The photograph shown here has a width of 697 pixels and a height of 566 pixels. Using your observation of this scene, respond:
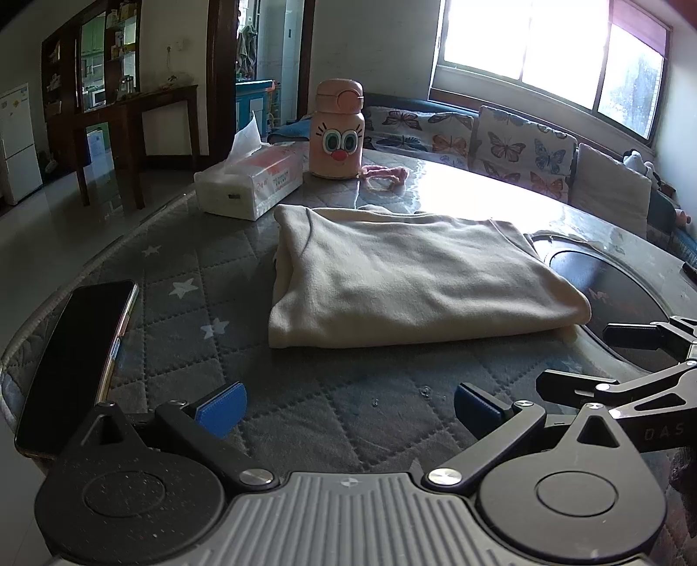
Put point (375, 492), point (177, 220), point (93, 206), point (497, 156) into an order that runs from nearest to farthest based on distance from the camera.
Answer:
point (375, 492), point (177, 220), point (497, 156), point (93, 206)

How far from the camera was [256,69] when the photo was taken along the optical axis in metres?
3.093

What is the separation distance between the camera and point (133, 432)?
6.8cm

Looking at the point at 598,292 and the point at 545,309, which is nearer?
the point at 545,309

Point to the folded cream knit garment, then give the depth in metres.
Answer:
(413, 283), 0.247 metres

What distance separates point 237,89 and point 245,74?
949 millimetres

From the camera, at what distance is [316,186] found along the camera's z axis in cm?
44.6

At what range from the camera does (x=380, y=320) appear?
22.0 centimetres

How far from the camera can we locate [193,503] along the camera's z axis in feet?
0.158

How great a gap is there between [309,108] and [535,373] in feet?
7.187

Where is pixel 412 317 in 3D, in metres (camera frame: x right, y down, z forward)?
(0.042, 0.008, 0.225)

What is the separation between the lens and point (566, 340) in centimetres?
24.5

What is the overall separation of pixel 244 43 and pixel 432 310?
415.4 cm

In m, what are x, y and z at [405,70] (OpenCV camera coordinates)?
(0.328, -1.446, 1.592)

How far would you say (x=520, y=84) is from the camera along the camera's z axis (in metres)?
1.898

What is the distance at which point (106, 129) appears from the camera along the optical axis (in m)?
2.758

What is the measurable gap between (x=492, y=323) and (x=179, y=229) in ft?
1.116

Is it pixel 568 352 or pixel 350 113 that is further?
pixel 350 113
